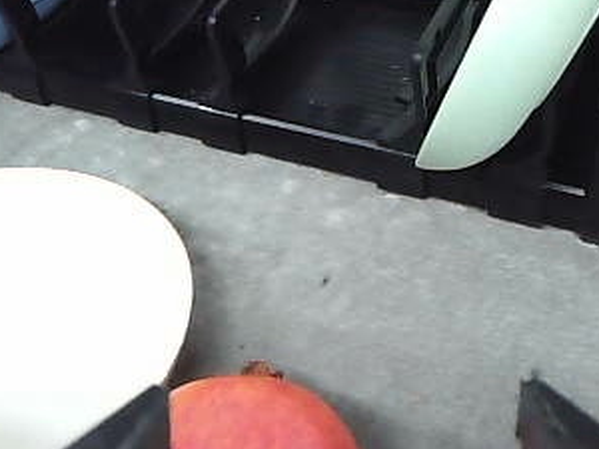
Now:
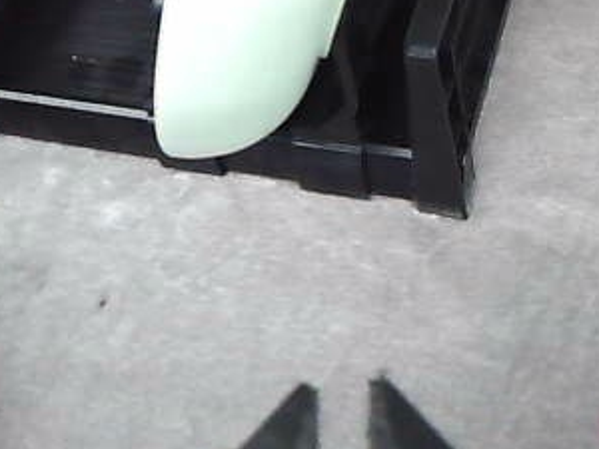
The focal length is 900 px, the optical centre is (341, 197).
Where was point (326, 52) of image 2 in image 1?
[543, 99]
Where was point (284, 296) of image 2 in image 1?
[470, 291]
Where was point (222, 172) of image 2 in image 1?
[424, 196]
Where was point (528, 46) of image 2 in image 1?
out of view
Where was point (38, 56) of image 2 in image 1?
[284, 97]
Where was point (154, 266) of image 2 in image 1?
[367, 259]
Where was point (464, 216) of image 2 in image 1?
out of view
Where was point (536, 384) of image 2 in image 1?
out of view
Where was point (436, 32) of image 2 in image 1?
out of view
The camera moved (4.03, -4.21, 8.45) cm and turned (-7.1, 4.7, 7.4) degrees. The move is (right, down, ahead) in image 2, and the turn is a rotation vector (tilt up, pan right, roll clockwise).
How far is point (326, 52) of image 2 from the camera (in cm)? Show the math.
Same point in image 1: (543, 99)
Lens distortion: small
With the camera's turn undone = (543, 99) rotated by (7.1, -4.7, -7.4) degrees = (449, -34)
Disparity in x = 449 - 326 = 123 px
Pixels from centre = 449 - 341 = 108 px
Depth = (focal length × move right - pixels from centre × move ahead) / disparity = (900 × 4.03 - 108 × 8.45) / 123 = (3627 - 912.6) / 123 = 2714.4 / 123 = 22.1 cm
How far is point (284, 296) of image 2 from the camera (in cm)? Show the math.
Same point in image 1: (470, 291)
Lens distortion: small
With the camera's turn undone = (470, 291) rotated by (7.1, -4.7, -7.4) degrees = (399, 167)
Disparity in y = 167 - 296 = -129 px
Pixels from centre = 167 - 197 = -30 px
Depth = (focal length × move down - pixels from centre × move ahead) / disparity = (900 × (-4.21) - (-30) × 8.45) / (-129) = (-3789 - (-253.5)) / (-129) = -3535.5 / (-129) = 27.4 cm
